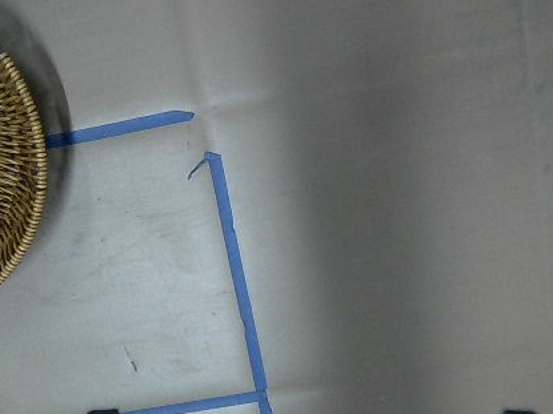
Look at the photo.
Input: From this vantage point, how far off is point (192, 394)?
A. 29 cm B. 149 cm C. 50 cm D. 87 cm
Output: C.
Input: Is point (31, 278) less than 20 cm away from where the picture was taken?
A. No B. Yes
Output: A.
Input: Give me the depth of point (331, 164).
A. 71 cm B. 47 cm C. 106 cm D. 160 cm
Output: B.
